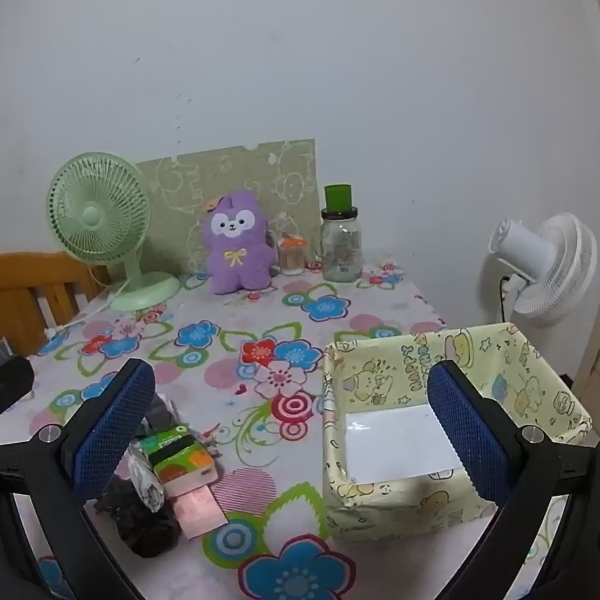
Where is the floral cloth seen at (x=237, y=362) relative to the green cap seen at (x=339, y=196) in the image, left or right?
left
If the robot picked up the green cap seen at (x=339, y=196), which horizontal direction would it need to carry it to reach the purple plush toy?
left
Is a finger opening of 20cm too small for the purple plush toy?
no
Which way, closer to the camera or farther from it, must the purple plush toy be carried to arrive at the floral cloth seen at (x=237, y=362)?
closer
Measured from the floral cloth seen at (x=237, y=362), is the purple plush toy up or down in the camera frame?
up
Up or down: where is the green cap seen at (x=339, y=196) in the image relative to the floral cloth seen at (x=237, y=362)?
up
